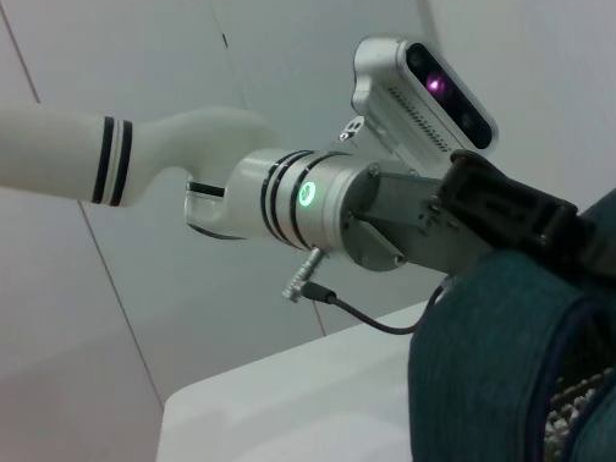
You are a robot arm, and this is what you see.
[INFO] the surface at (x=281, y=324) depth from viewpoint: 1.38m
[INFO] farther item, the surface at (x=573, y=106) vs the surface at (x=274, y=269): the surface at (x=274, y=269)
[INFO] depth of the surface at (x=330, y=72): 1.30m
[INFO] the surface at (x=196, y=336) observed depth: 1.39m
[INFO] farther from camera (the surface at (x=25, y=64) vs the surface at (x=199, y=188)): the surface at (x=25, y=64)
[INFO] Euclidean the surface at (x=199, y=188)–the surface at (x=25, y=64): 0.99m
